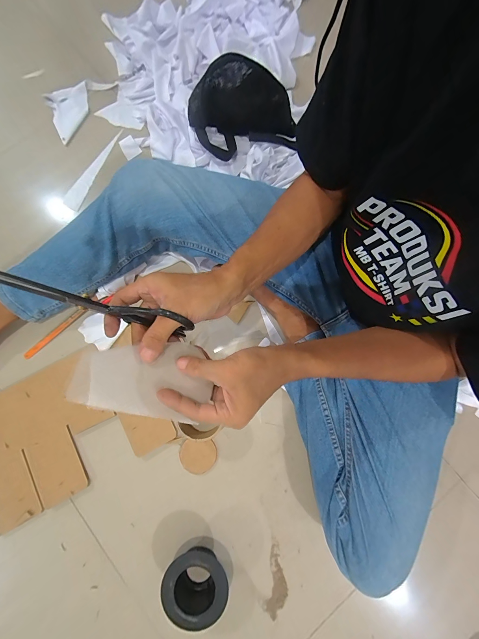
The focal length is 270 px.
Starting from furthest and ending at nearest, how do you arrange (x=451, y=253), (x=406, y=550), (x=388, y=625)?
(x=388, y=625) > (x=406, y=550) > (x=451, y=253)

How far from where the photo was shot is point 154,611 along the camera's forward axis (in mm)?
467

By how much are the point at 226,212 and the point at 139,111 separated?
0.443 metres

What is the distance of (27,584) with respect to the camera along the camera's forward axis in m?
0.486

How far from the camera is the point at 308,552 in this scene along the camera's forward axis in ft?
1.606

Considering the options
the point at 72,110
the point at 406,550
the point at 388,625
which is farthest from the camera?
the point at 72,110

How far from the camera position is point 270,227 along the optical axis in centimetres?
35.1

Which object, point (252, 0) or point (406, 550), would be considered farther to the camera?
point (252, 0)

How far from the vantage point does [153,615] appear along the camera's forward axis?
1.528 ft

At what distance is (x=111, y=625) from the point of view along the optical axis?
0.468m

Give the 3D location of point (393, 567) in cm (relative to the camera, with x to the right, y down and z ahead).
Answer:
(21.7, 34.9, 37.4)

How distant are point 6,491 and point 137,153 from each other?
767 mm

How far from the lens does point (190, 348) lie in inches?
12.71

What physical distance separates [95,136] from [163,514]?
877mm

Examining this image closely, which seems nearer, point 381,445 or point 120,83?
point 381,445

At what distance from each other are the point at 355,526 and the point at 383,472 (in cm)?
9.1

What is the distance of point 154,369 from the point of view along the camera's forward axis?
11.78 inches

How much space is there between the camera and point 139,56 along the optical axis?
677 millimetres

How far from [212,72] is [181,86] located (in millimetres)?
162

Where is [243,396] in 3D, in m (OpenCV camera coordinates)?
(0.004, 0.079, 0.275)

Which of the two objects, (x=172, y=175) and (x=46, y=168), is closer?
(x=172, y=175)

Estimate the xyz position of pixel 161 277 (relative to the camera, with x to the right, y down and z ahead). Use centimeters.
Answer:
(-8.8, -4.8, 30.0)

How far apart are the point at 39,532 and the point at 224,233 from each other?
2.135ft
